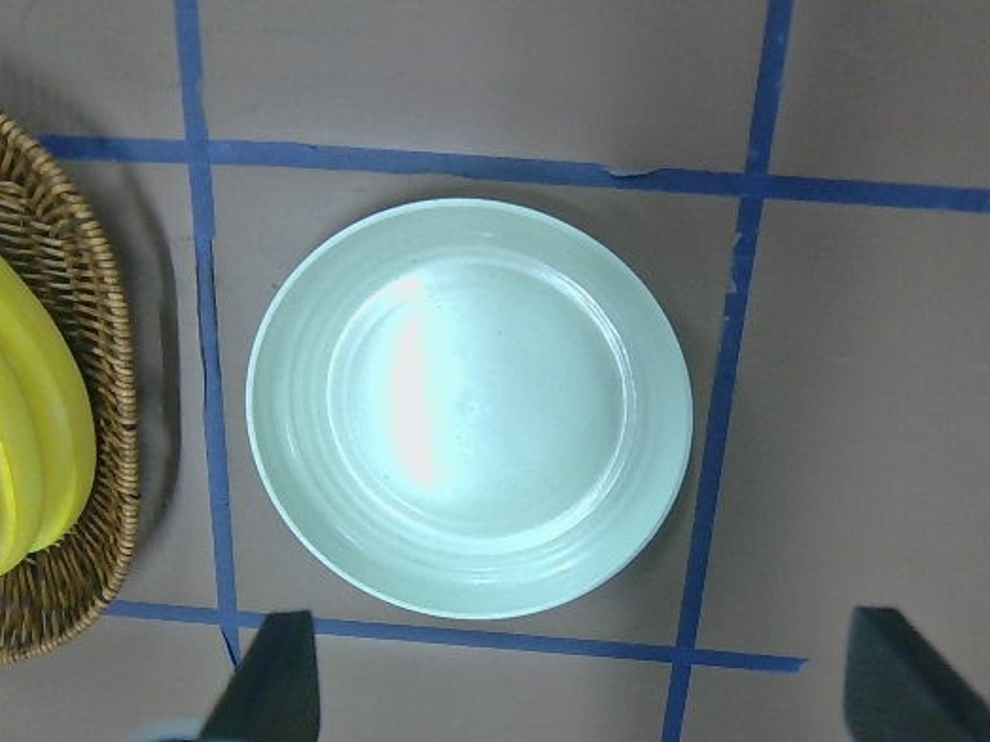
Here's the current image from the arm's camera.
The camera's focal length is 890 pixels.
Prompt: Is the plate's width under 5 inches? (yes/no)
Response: No

